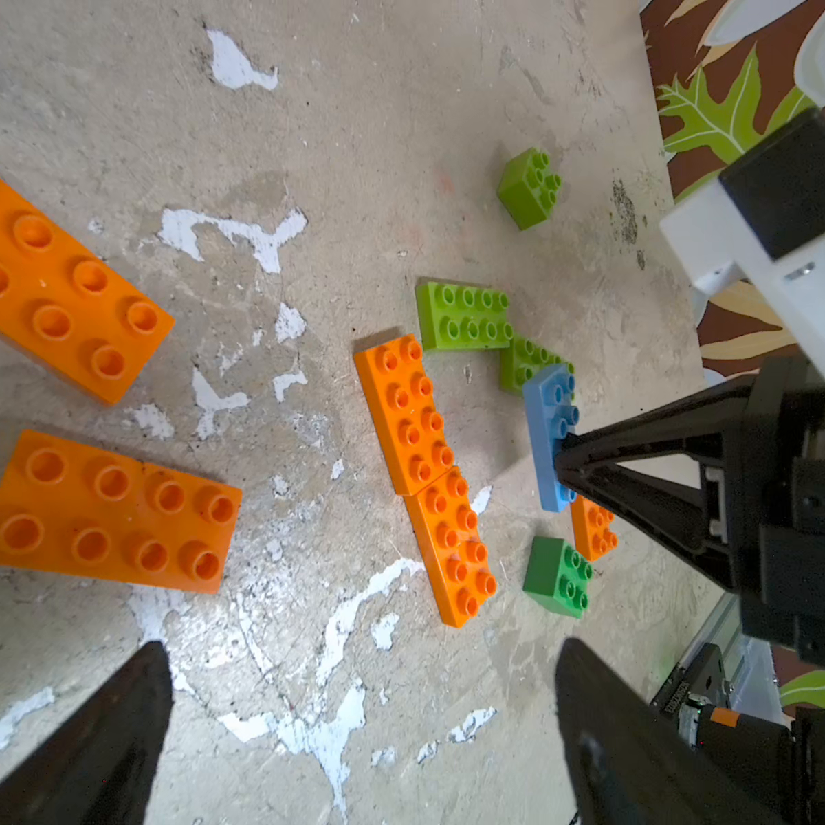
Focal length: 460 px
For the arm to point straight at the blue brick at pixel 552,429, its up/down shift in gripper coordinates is 24 mm down.
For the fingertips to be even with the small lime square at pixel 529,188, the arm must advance 245 mm.
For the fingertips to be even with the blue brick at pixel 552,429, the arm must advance 135 mm.
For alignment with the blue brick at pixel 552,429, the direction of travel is right.
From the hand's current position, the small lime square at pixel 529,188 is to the right.
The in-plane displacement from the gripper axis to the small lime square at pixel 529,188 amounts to 99 mm to the right and 72 mm up.
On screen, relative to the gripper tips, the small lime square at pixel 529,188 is higher.
